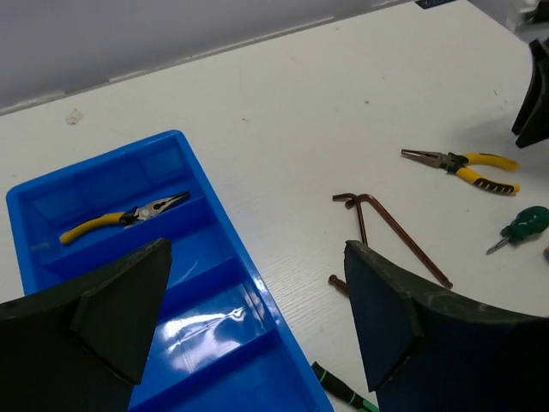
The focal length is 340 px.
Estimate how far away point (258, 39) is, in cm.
64.3
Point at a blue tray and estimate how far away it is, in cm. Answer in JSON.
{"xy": [221, 342], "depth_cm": 36.3}
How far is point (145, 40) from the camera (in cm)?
56.6
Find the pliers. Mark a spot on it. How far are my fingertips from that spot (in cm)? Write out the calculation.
Where the fingertips would meet: at (255, 247), depth ~ 14.9 cm
Pliers: at (107, 219), depth ~ 41.8 cm
Ahead = object depth - fingertip depth = 41.8 - 14.9 = 26.9 cm
Right of the fingertips ~ -19.5 cm
Down from the fingertips ~ -0.4 cm
Total distance = sqrt(ahead**2 + right**2 + down**2) = sqrt(26.9**2 + (-19.5)**2 + (-0.4)**2) = 33.2 cm
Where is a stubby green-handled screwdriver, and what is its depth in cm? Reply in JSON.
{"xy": [533, 221], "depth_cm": 42.2}
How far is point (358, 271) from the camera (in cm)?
12.5
